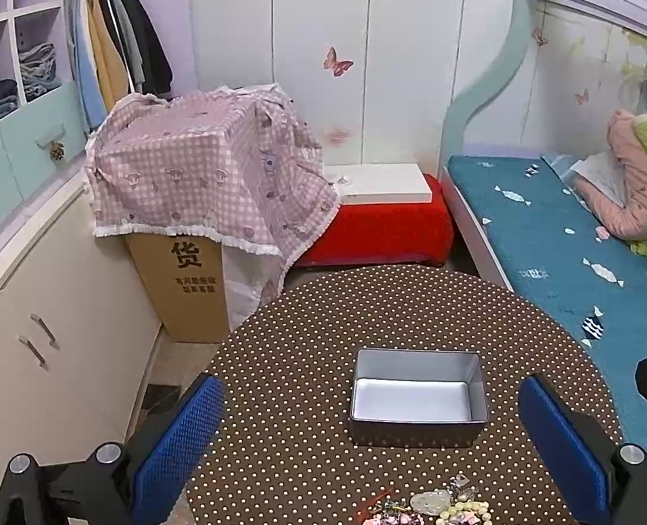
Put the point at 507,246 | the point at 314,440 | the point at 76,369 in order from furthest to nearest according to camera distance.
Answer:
the point at 507,246 → the point at 76,369 → the point at 314,440

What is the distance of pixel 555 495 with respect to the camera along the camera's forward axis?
272 millimetres

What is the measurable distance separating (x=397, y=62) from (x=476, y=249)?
2.753 feet

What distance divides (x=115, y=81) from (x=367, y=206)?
1.047 meters

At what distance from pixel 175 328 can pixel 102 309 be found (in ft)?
1.293

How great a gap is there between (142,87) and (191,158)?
55.8 centimetres

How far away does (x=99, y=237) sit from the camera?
0.950 metres

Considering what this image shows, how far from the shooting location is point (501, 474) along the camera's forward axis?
30.8 cm

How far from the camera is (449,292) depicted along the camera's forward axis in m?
0.536

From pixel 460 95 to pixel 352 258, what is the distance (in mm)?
865

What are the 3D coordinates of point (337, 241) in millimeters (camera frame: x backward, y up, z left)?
(-1484, 84, -56)

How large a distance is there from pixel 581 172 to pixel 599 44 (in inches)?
28.16

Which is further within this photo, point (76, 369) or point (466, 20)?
point (466, 20)

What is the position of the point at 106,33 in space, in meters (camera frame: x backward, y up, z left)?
(-0.848, 0.729, 0.726)

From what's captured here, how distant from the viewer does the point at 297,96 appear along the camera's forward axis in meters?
1.444

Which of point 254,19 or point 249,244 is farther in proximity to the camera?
point 254,19

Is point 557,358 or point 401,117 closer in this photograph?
point 557,358

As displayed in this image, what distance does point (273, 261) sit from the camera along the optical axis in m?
1.090

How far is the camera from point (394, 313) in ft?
1.682

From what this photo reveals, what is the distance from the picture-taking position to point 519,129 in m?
1.475

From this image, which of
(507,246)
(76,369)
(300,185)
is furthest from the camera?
(300,185)

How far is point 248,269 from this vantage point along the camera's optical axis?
1088mm

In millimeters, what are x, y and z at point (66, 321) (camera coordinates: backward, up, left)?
(-784, -144, 689)
